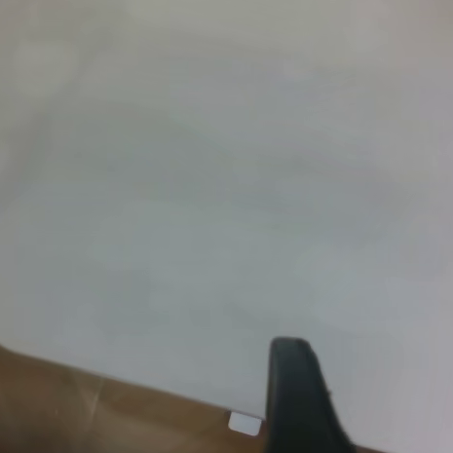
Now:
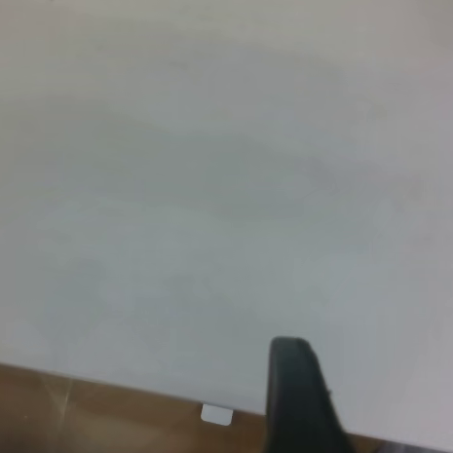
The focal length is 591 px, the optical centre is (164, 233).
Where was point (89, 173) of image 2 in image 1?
[143, 183]
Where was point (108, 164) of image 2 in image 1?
[162, 174]
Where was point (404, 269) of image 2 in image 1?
out of view
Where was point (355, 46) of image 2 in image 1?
[414, 67]
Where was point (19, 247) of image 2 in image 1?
[73, 252]
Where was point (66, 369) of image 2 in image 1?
[113, 374]
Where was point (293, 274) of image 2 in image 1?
[342, 293]
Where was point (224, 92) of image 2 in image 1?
[280, 108]
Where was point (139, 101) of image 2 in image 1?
[195, 114]
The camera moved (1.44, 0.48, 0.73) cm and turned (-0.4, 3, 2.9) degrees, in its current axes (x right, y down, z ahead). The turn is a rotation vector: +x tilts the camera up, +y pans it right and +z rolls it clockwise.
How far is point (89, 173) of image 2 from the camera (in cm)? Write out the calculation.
Match in image 1: (143, 183)
Lens distortion: small
Without the rotation = (143, 183) rotated by (0.4, -3, -2.9) degrees = (109, 181)
Shift in x = 109 - 89 = 20 px
Pixels from centre = 109 - 164 = -55 px
Depth = (focal length * move right - pixels from centre * move ahead) / shift = (591 * 1.44 - (-55) * 0.73) / 20 = (851.04 - (-40.15)) / 20 = 891.19 / 20 = 44.6 cm
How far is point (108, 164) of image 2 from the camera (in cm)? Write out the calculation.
Match in image 1: (162, 174)
Lens distortion: small
Without the rotation = (162, 174) rotated by (0.4, -3, -2.9) degrees = (128, 171)
Shift in x = 128 - 108 = 20 px
Pixels from centre = 128 - 164 = -36 px
Depth = (focal length * move right - pixels from centre * move ahead) / shift = (591 * 1.44 - (-36) * 0.73) / 20 = (851.04 - (-26.28)) / 20 = 877.32 / 20 = 43.9 cm
